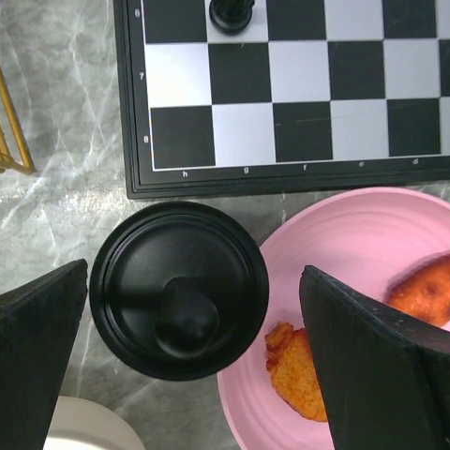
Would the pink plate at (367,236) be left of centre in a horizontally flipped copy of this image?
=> yes
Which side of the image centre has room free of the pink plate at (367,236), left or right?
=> left
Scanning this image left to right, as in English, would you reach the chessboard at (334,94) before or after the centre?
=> after
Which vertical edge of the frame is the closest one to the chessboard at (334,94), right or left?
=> right
